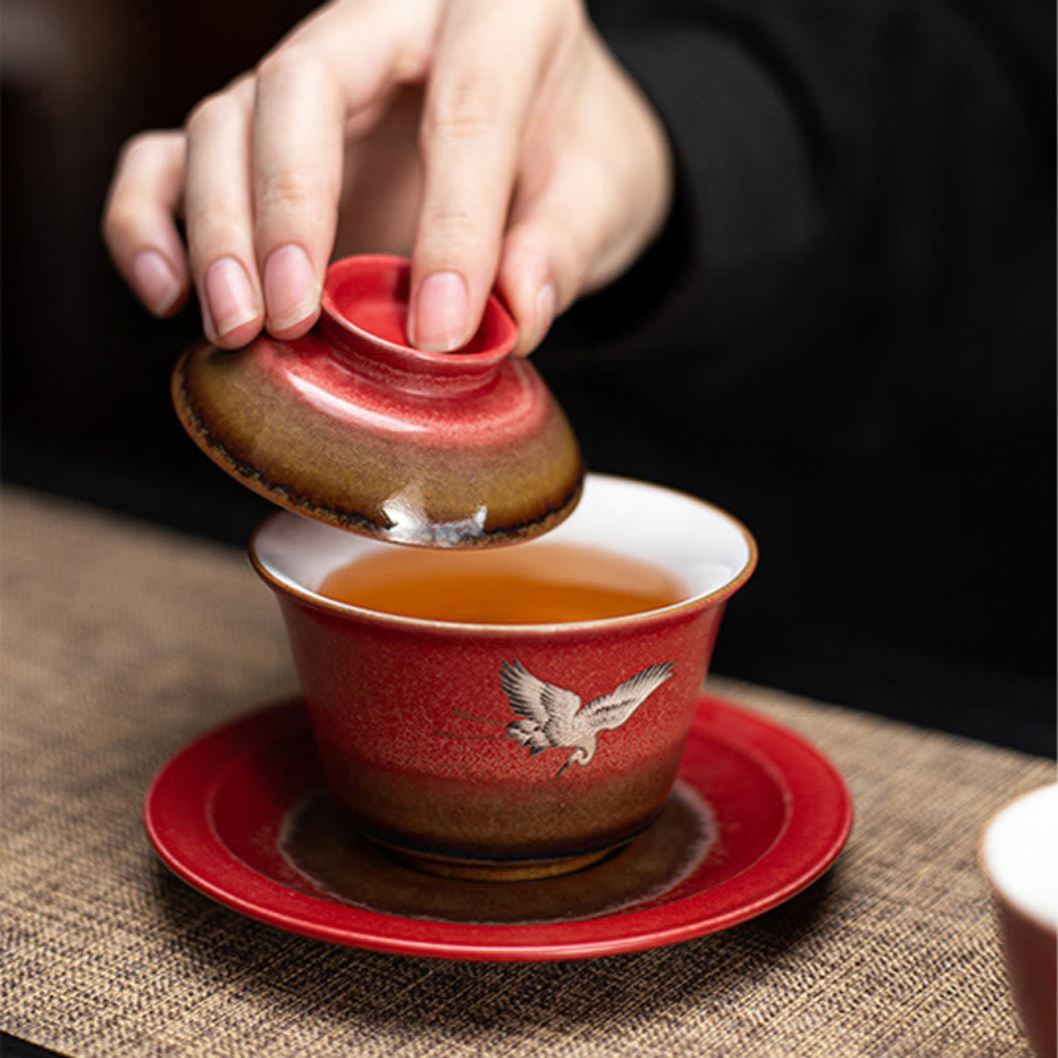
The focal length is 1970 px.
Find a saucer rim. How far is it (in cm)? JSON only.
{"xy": [503, 942], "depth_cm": 30.7}
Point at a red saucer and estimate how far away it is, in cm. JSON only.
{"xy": [705, 897], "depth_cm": 32.3}
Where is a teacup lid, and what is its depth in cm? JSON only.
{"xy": [386, 422], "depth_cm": 33.3}
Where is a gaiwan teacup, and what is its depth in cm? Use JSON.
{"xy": [508, 673], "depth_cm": 32.8}
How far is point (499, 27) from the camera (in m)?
0.424
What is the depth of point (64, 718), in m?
0.422
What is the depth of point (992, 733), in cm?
42.4
